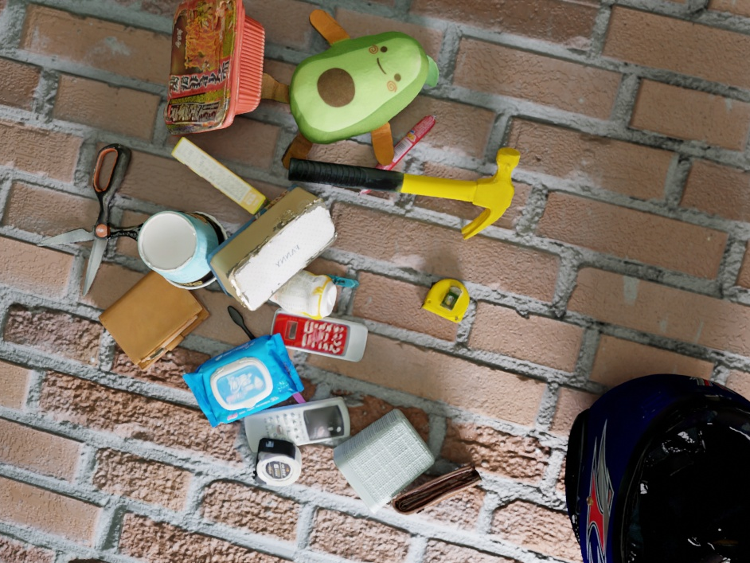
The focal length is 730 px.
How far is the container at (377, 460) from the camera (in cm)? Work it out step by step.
Edges: (349, 485), (417, 433)
Actual size across the line of sight ≈ 11.8 cm
Size in pixels = sqrt((417 - 349)^2 + (485 - 433)^2) = 86 px
Distance from the camera = focal length * actual size / size in pixels = 730 * 11.8 / 86 = 100.2 cm
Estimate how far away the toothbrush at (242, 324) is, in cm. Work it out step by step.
Edges: (228, 305), (302, 403)
Actual size across the line of sight ≈ 17.7 cm
Size in pixels = sqrt((302 - 228)^2 + (403 - 305)^2) = 123 px
Distance from the camera = focal length * actual size / size in pixels = 730 * 17.7 / 123 = 105.0 cm
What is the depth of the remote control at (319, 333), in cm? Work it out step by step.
Edges: (272, 325), (366, 344)
Actual size across the line of sight ≈ 13.6 cm
Size in pixels = sqrt((366 - 272)^2 + (344 - 325)^2) = 96 px
Distance from the camera = focal length * actual size / size in pixels = 730 * 13.6 / 96 = 103.4 cm
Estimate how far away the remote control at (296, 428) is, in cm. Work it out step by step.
Edges: (245, 434), (349, 416)
Actual size across the line of sight ≈ 15.1 cm
Size in pixels = sqrt((349 - 245)^2 + (434 - 416)^2) = 106 px
Distance from the camera = focal length * actual size / size in pixels = 730 * 15.1 / 106 = 104.0 cm
